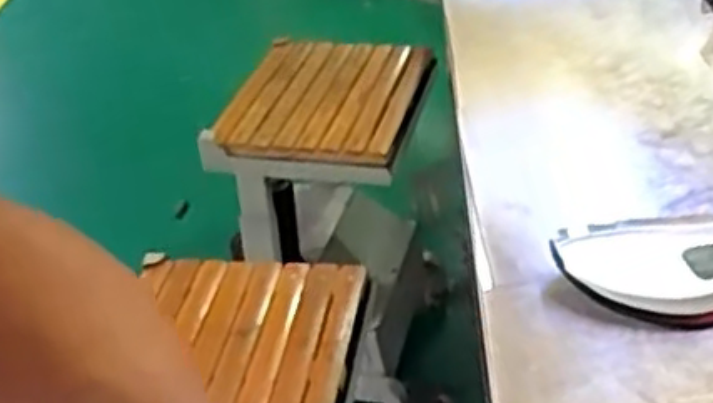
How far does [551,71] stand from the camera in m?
1.096

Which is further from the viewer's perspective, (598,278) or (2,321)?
(598,278)

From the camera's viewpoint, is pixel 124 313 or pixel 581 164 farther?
pixel 581 164

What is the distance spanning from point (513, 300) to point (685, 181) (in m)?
0.226

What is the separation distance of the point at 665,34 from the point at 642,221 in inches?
15.90

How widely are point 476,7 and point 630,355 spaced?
685 millimetres

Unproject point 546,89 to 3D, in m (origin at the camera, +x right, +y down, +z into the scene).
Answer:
(0.198, -0.117, 1.063)

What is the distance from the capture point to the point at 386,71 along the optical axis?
5.460ft

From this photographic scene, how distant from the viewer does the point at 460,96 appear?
1084 mm

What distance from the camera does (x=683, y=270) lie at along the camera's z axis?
2.462 ft

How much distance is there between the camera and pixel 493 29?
1.219m

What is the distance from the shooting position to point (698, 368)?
0.685 m

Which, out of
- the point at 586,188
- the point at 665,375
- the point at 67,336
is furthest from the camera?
the point at 586,188

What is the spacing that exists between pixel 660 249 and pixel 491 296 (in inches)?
5.17

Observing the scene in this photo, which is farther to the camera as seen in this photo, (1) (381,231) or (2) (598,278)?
(1) (381,231)

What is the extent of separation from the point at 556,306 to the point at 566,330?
0.086 feet

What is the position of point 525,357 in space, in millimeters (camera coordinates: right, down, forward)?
(116, 106, 709)

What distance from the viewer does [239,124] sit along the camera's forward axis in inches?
59.76

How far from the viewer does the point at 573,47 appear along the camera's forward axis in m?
1.130

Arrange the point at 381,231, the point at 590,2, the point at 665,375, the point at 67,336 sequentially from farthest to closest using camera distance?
the point at 381,231 → the point at 590,2 → the point at 665,375 → the point at 67,336

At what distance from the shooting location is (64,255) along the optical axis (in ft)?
1.340

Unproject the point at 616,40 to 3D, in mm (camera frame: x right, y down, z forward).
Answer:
(289, -178, 1131)

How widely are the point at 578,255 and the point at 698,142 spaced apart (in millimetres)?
248
